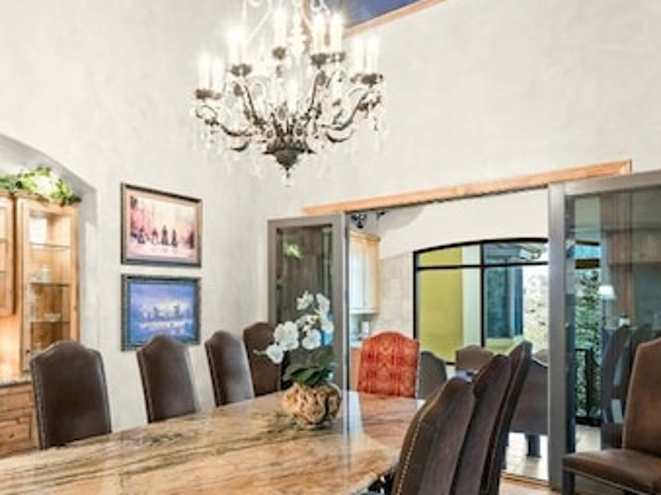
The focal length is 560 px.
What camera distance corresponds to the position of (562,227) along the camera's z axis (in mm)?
4305

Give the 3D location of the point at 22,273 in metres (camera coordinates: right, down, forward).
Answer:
(-2.16, 0.18, 3.58)

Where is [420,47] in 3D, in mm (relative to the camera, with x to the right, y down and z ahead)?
(679, -1629, 5061)

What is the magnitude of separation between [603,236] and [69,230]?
380 cm

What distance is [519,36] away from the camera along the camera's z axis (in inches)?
185

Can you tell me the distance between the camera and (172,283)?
459 centimetres

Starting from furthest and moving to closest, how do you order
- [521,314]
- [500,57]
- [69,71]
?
1. [521,314]
2. [500,57]
3. [69,71]

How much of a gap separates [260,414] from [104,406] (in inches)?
32.0

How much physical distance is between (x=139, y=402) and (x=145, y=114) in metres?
2.36

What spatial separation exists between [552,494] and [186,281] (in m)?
3.16

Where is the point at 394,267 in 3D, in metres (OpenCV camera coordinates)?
(0.84, 0.32, 8.32)

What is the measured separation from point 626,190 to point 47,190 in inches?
155

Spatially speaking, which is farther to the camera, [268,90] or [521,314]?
[521,314]

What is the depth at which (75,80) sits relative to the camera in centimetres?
391

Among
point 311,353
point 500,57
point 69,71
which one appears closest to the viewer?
point 311,353

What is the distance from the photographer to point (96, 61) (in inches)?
162

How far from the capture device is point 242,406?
120 inches

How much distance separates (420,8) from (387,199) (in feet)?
5.23

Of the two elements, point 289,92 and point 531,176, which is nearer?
point 289,92

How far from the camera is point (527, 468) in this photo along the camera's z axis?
4.62 meters

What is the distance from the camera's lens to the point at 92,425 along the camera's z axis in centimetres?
238

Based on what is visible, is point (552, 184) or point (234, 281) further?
point (234, 281)

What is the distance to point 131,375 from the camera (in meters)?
4.17
